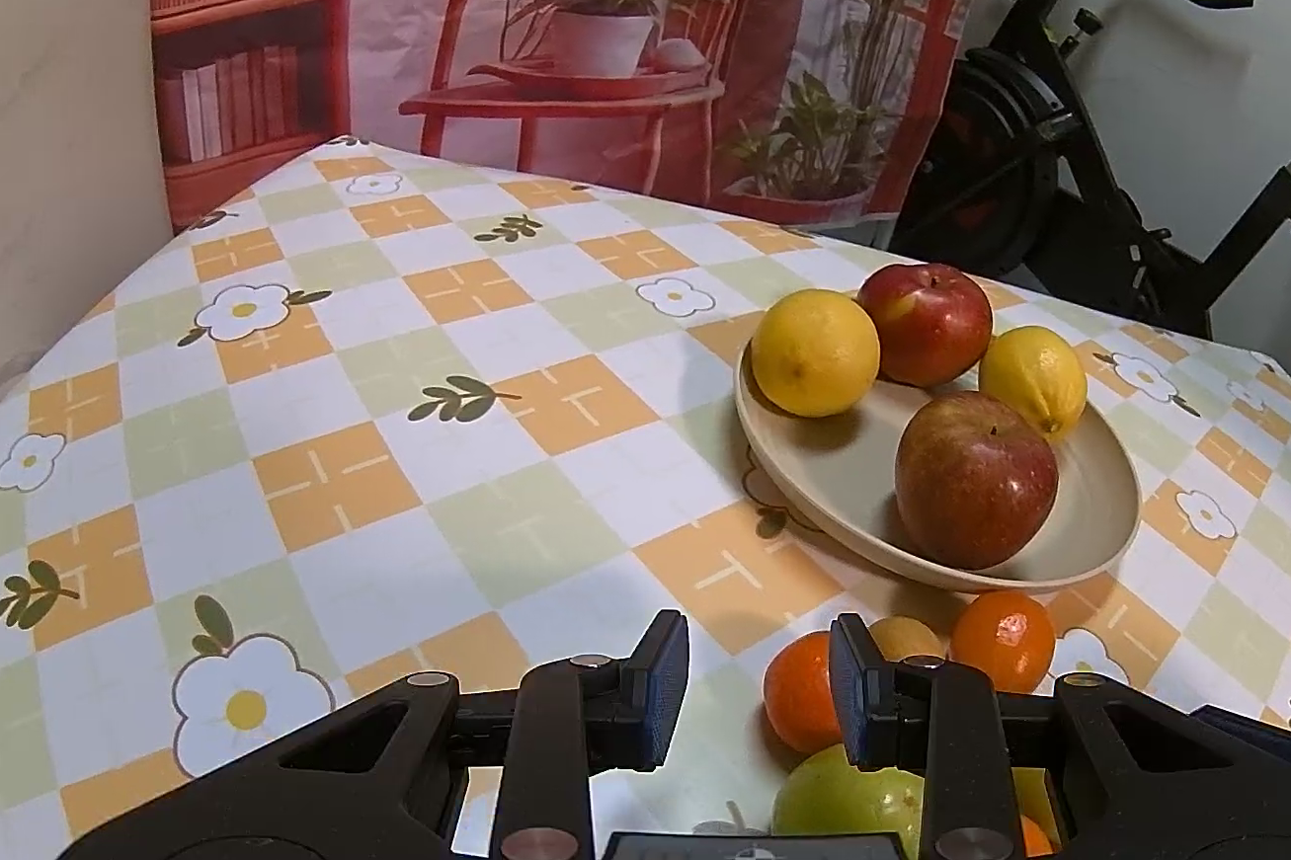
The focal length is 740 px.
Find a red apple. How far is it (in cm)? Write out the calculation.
Position in the image: (971, 471)
Endpoints: (903, 434), (1035, 533)
Size in the image = sqrt((1035 - 903)^2 + (533 - 434)^2) = 165 px
Real size: about 6.1 cm
Distance from the camera = focal length * real size / size in the image = 740 * 6.1 / 165 = 27.4 cm
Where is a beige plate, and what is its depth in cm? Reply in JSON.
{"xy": [829, 467], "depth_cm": 31.2}
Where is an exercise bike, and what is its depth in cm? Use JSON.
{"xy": [988, 208], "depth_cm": 133.2}
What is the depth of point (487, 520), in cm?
25.4
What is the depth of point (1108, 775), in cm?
7.0
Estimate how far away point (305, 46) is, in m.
0.55
